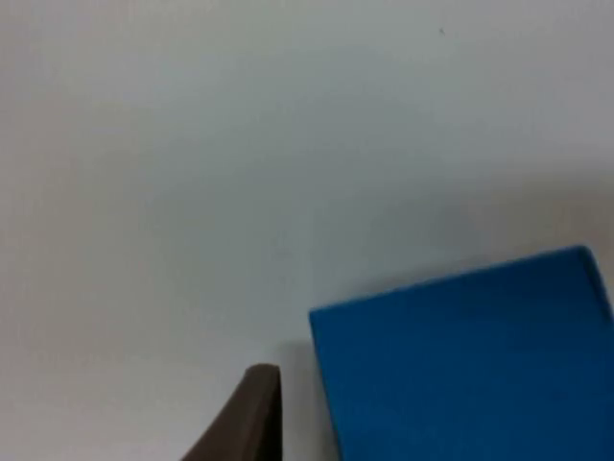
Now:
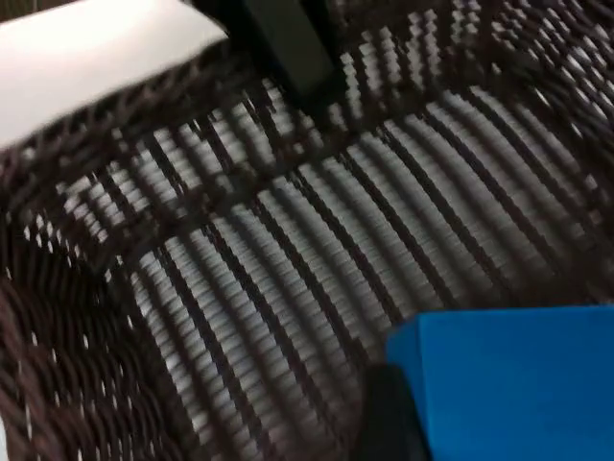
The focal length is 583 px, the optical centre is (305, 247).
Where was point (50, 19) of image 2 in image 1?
out of view
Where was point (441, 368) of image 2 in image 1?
moved
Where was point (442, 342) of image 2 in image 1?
moved
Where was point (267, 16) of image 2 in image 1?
out of view
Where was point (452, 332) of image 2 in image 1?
moved
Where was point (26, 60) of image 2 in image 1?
out of view
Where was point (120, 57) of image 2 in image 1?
out of view
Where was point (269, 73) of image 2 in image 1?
out of view
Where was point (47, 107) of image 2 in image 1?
out of view
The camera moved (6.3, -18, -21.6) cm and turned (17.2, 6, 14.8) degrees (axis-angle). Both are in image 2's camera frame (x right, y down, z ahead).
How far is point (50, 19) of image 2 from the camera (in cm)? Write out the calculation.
Same point in image 1: out of view, so can't triangulate
Estimated depth ≈ 60.6 cm
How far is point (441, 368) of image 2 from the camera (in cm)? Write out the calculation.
Same point in image 1: it moved, so can't triangulate
Estimated depth ≈ 9.2 cm
